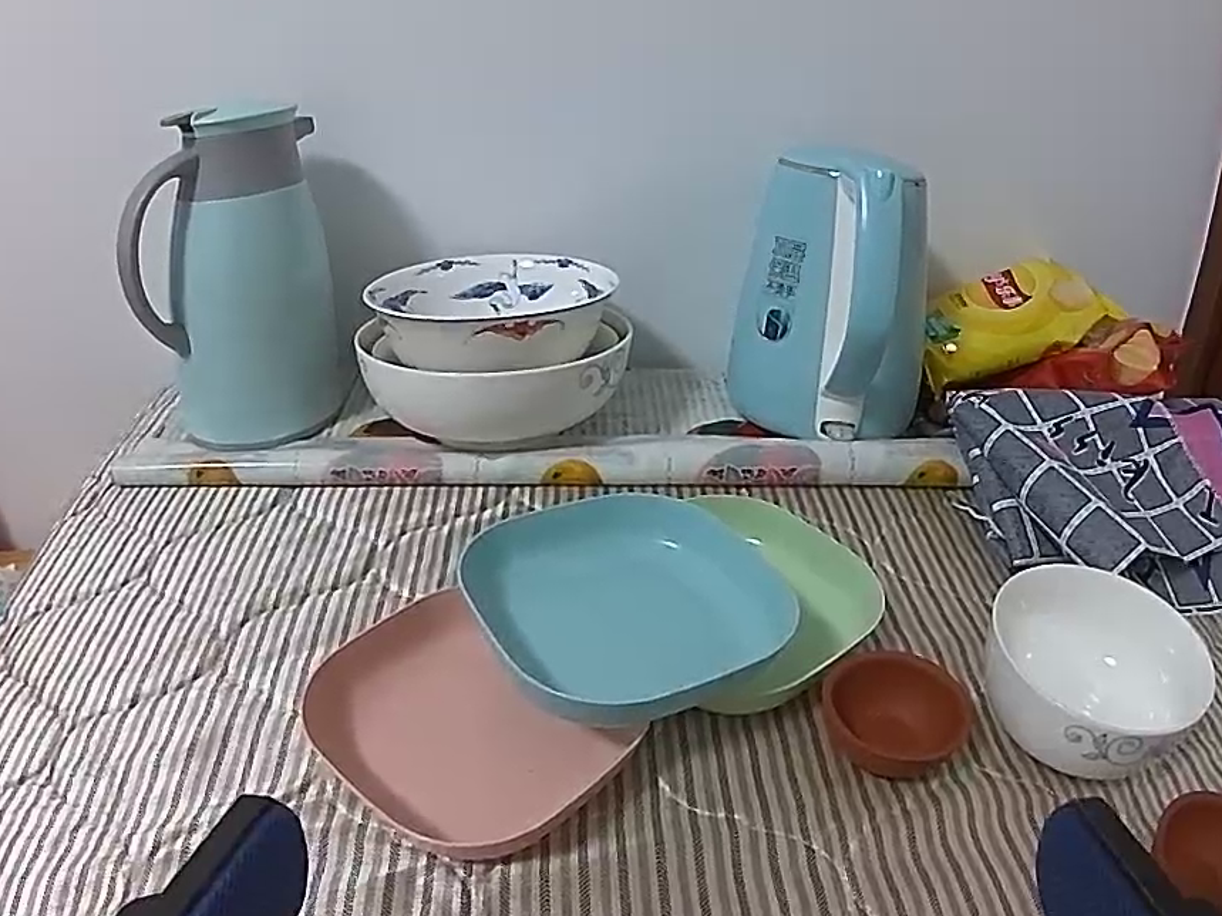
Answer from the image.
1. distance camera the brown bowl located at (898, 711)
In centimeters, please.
About 40.9 centimeters.
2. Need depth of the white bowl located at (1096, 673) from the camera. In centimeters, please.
41.9 centimeters or so.
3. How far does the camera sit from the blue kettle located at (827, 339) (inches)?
Somewhere near 22.2 inches.
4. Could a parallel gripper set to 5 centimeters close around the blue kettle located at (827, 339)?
no
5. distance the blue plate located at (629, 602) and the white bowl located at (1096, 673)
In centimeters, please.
Close to 24.6 centimeters.
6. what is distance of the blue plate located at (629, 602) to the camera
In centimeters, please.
Maybe 42.0 centimeters.
